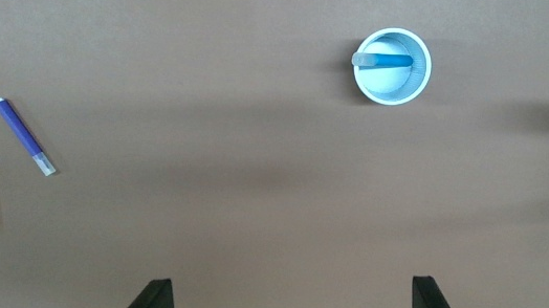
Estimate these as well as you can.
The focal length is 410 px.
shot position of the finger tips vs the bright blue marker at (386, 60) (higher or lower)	lower
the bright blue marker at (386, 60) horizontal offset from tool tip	102 millimetres to the right
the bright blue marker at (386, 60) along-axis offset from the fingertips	387 millimetres
